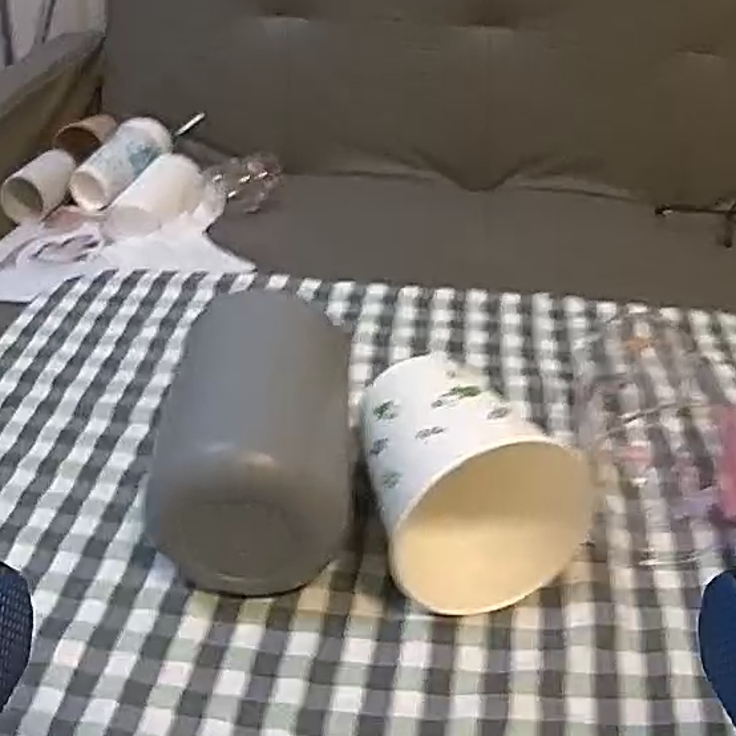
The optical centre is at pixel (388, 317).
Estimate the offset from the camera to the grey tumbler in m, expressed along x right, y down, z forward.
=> [-0.036, 0.035, 0.252]
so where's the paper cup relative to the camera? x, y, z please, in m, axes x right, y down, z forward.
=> [0.036, 0.045, 0.261]
